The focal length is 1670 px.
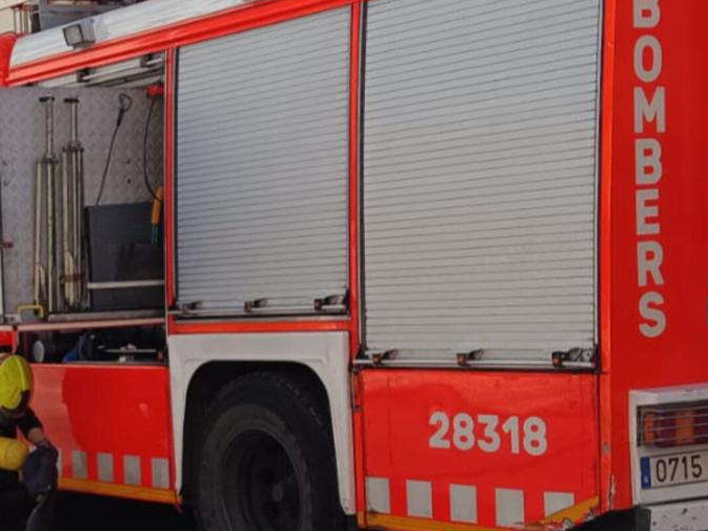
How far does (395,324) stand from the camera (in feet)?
22.5

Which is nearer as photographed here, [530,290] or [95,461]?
[530,290]

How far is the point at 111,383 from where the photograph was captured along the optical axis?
8434 mm

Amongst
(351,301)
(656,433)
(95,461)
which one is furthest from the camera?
(95,461)

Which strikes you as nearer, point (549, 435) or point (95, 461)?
point (549, 435)

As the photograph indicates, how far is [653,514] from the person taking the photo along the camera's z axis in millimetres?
5918

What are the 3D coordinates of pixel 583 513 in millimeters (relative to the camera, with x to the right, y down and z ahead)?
(823, 893, 6023)

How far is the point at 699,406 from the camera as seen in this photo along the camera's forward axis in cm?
604

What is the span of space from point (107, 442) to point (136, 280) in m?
0.89

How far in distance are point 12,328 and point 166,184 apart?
1294 mm

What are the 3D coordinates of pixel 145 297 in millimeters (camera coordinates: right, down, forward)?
(-1093, 167, 8746)

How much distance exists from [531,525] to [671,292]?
100cm

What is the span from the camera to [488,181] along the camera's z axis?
254 inches

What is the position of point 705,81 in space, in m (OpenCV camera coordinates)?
(1.29, -0.68, 6.20)

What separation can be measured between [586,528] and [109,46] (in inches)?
155

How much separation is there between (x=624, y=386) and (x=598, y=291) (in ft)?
1.15

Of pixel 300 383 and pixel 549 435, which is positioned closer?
pixel 549 435

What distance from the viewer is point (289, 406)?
24.0ft

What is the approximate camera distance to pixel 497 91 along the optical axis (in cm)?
642

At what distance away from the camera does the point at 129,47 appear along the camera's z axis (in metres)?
8.58

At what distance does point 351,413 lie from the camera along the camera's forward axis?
700 centimetres

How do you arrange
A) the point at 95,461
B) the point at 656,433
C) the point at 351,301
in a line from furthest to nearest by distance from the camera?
the point at 95,461, the point at 351,301, the point at 656,433

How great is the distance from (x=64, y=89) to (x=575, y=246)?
365cm
